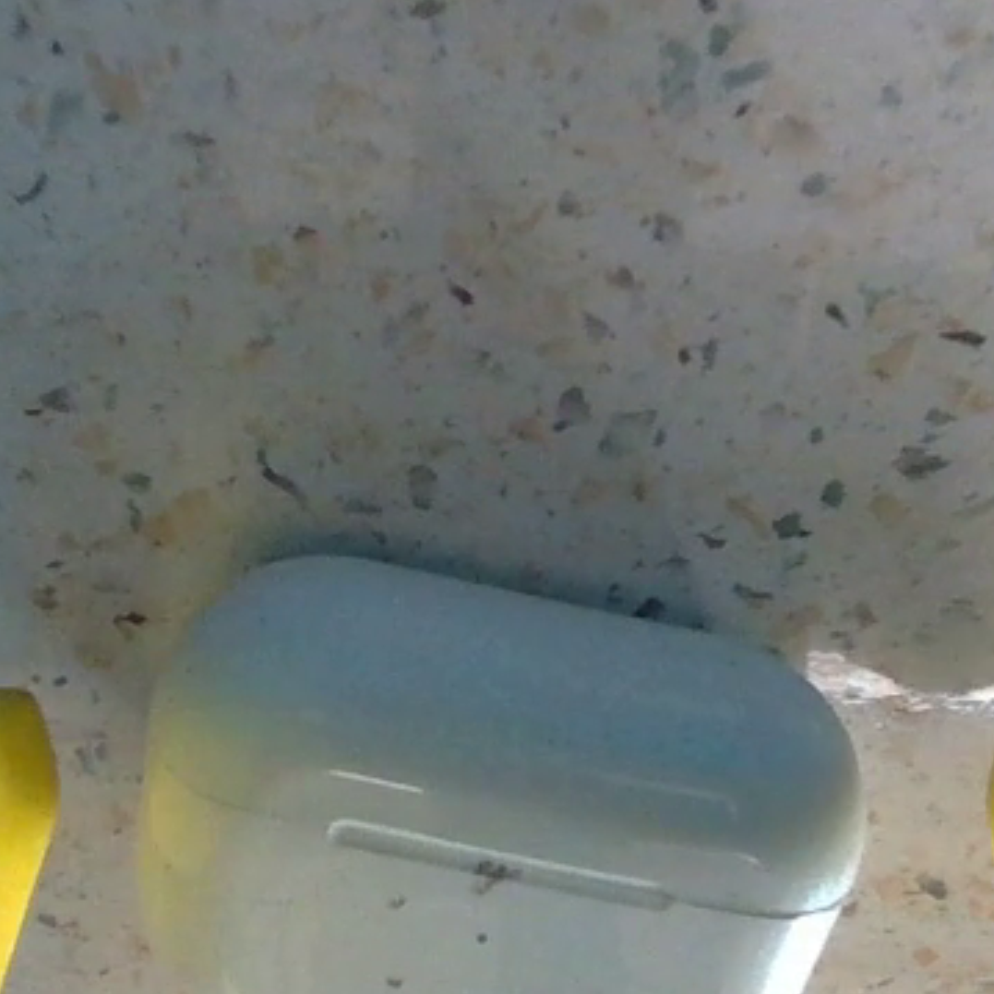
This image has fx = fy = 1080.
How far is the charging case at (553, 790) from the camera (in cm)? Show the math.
Physical span ≈ 5.8 cm
Endpoints: (145, 790), (859, 790)
Span in the image = 859 - 145 = 714 px
Depth = focal length * physical span / span in the image = 1080 * 5.8 / 714 = 8.8 cm
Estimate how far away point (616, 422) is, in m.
0.092
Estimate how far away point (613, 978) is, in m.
0.085
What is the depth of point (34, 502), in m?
0.097
